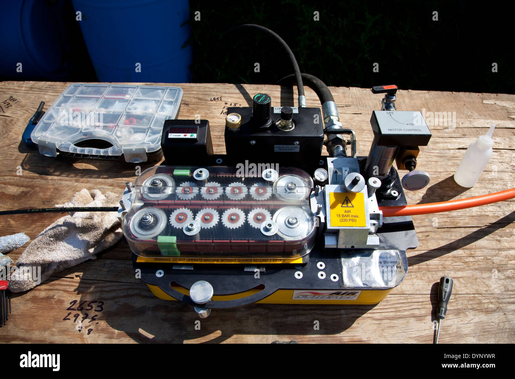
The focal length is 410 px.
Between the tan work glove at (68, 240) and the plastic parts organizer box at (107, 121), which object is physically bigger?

the plastic parts organizer box

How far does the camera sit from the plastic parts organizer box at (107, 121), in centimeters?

83.4 cm

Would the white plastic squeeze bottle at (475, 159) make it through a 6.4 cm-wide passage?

yes

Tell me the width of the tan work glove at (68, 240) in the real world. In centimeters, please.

10.1 cm

